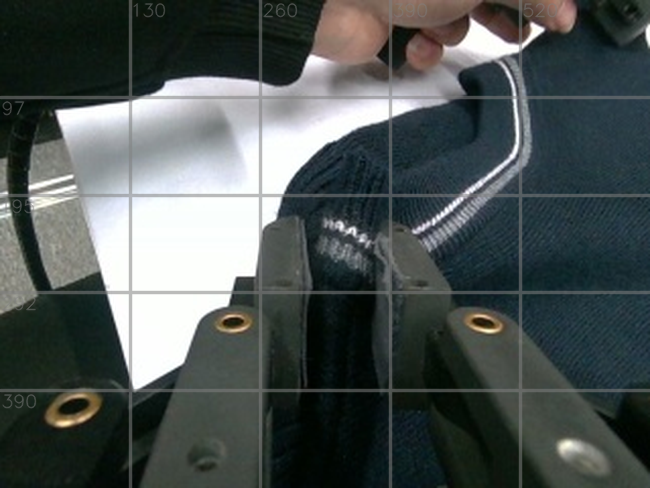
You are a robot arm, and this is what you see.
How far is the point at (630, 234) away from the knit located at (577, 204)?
~0.023m

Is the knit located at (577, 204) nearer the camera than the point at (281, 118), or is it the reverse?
the knit located at (577, 204)

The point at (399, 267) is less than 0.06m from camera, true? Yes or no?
no

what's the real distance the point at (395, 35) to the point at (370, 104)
~0.038m

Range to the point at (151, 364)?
~0.159m

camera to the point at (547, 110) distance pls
~0.237m

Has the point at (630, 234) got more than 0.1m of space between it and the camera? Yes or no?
yes

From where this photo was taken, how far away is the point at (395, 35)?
~0.225m

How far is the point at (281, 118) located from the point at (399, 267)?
~0.169m

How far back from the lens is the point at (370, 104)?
~0.250m

